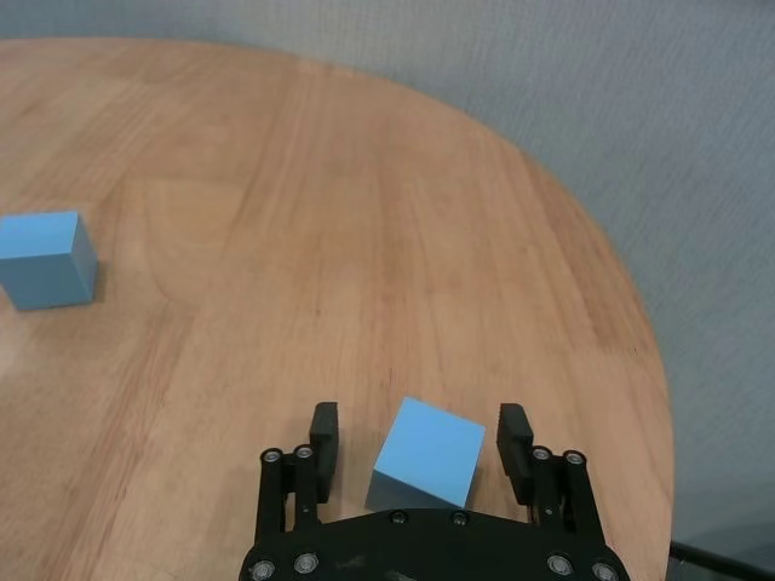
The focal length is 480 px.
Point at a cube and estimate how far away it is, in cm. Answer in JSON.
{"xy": [46, 254], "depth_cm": 19.5}
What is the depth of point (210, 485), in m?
0.17
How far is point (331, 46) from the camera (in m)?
0.46
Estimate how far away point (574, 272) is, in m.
0.28
